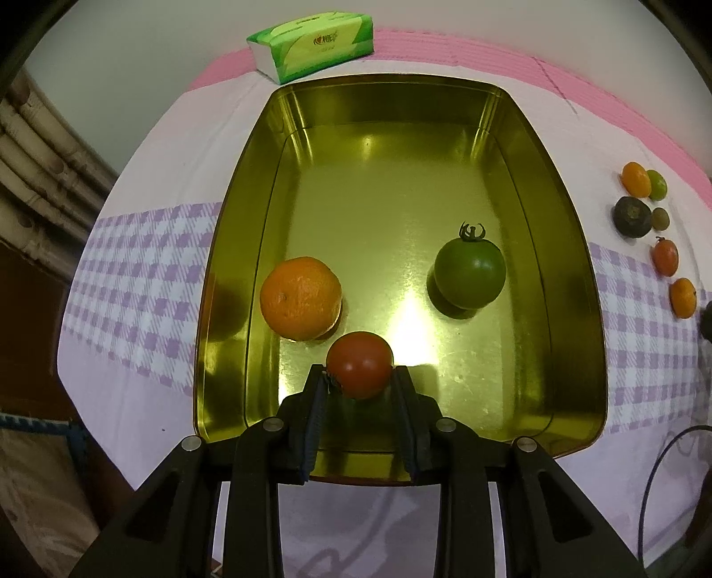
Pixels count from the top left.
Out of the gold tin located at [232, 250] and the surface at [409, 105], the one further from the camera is the surface at [409, 105].
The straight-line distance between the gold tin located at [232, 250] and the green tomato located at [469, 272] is 11.6cm.
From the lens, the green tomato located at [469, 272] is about 11.9cm away.
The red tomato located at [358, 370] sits 10.7cm from the camera.
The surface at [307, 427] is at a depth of 7.8cm.
